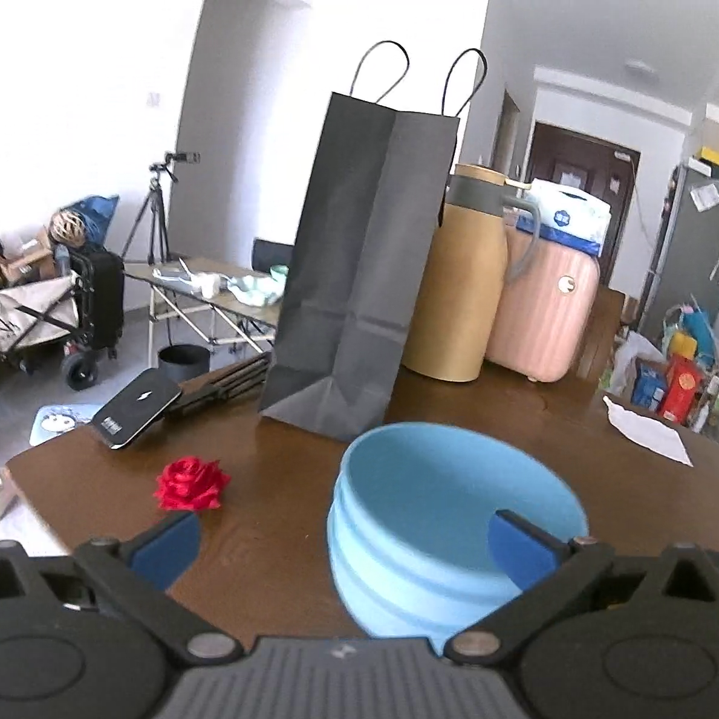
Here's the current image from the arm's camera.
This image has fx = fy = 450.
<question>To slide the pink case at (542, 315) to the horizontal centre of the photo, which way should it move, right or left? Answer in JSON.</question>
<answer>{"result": "left"}</answer>
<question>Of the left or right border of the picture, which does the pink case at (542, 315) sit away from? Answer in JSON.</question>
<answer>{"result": "left"}</answer>
